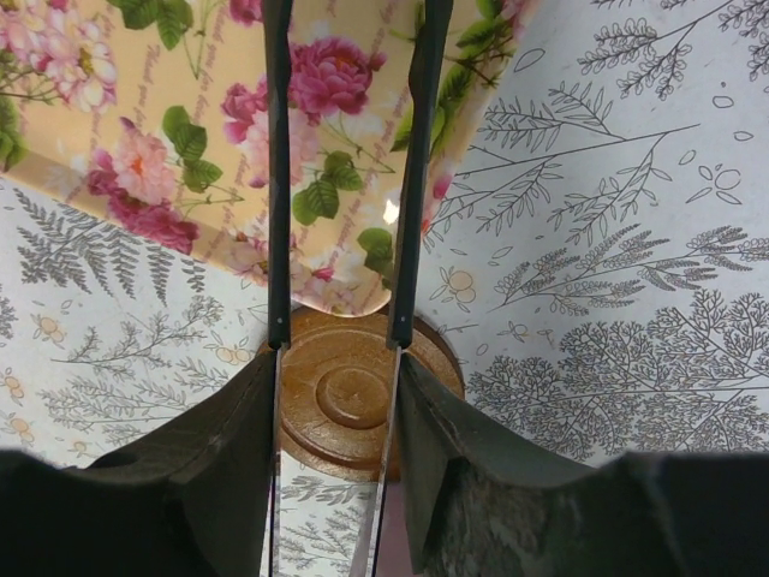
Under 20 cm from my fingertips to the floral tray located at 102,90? Yes.
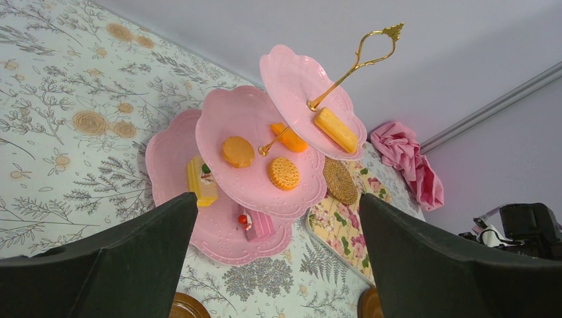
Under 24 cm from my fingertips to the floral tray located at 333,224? No.
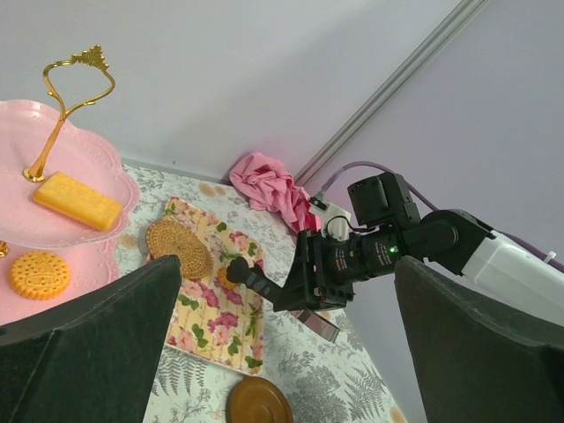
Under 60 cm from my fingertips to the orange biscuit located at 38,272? Yes.
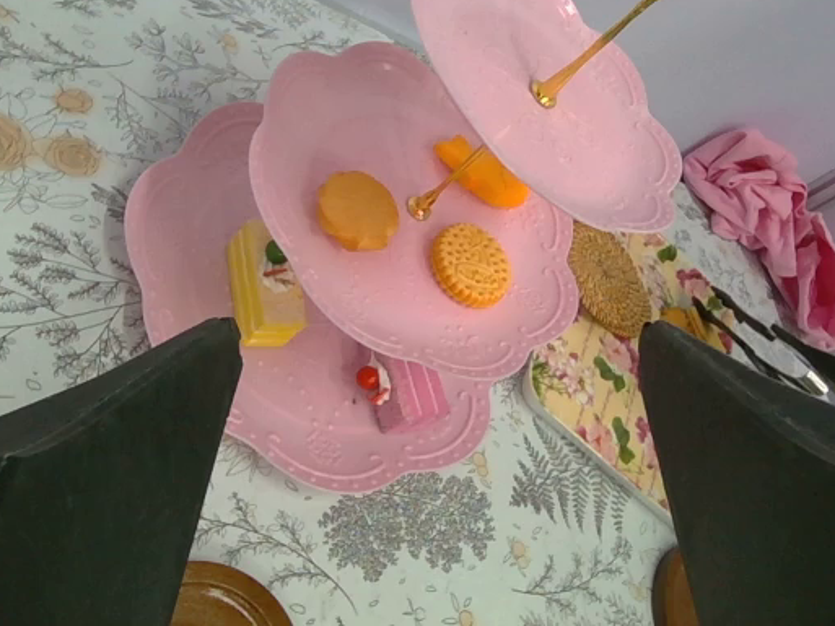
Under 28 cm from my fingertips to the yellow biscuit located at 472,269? Yes.
